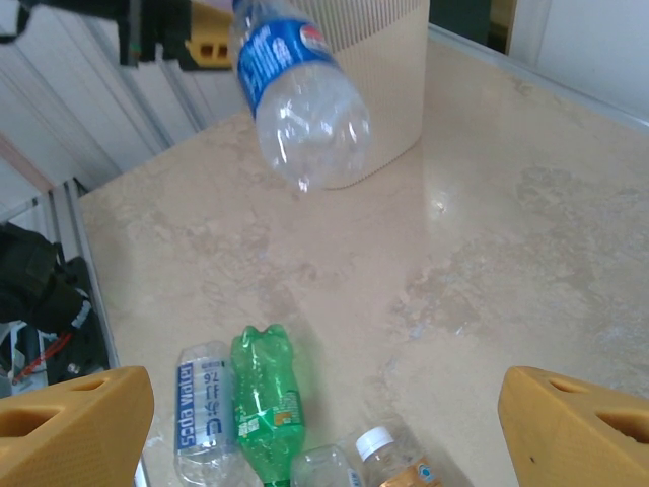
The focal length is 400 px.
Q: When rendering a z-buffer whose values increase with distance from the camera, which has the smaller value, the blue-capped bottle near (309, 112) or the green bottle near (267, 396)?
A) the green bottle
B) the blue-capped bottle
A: B)
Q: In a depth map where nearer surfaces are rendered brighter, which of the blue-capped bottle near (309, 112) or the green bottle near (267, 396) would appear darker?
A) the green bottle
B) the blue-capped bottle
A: A)
